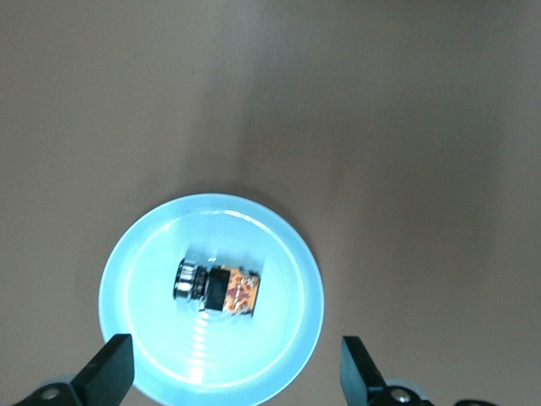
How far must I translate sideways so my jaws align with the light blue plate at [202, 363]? About 3.9 centimeters left, I think.
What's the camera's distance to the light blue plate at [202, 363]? Roughly 30.8 centimeters from the viewpoint.
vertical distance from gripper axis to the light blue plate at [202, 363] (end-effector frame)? 7.4 centimeters down in the wrist view.
